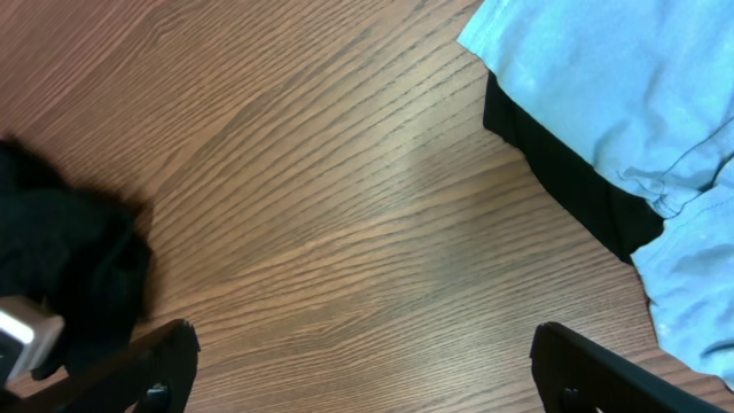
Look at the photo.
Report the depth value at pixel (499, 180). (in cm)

25.3 centimeters

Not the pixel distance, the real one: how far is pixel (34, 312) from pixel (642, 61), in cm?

41.1 centimeters

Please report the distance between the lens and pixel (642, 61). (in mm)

195 millimeters

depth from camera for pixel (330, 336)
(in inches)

12.6 inches

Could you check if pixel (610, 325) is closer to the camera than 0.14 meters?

no

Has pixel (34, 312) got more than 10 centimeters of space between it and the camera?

yes

